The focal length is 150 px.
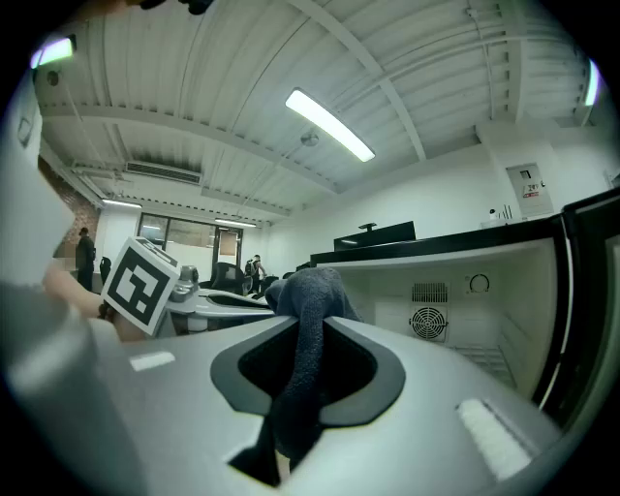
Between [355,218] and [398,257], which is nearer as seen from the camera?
[398,257]

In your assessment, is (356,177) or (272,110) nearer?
(272,110)

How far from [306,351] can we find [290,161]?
2.619 metres

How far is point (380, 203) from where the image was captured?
2.248m

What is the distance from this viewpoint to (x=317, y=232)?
3.226 metres

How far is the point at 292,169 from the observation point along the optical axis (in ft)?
7.414

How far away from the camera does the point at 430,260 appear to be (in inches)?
6.14

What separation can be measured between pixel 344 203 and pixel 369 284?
8.635 ft

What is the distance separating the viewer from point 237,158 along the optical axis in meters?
2.070

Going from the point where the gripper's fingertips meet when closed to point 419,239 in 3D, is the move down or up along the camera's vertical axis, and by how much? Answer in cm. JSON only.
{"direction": "up", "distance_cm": 6.0}

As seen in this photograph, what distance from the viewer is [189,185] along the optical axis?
81.96 inches

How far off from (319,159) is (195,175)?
86.31 inches

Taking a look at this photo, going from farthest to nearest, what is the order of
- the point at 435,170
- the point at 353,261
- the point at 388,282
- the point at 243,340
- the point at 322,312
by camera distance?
1. the point at 435,170
2. the point at 388,282
3. the point at 353,261
4. the point at 322,312
5. the point at 243,340

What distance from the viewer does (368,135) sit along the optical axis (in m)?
1.619

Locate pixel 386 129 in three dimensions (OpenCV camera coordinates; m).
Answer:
(0.954, -1.496, 1.478)

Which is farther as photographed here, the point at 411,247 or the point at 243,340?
the point at 411,247

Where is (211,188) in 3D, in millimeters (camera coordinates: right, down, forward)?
(-2325, -1310, 2872)

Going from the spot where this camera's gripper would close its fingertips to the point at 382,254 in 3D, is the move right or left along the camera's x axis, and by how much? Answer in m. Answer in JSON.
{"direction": "right", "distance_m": 0.113}

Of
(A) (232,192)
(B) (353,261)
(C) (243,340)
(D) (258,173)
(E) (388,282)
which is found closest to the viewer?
(C) (243,340)

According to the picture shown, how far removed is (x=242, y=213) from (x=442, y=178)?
15.111ft

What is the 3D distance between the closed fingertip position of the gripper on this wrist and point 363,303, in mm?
355

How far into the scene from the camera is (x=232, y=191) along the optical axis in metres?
3.092

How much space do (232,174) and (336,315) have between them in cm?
319.8

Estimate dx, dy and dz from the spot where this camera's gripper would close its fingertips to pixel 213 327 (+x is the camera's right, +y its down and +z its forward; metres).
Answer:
(-0.099, 0.037, 0.021)

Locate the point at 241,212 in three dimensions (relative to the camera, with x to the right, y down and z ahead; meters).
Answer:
(-2.077, -0.954, 4.014)

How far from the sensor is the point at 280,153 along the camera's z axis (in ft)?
6.733

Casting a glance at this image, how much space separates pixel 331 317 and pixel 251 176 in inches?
122.62
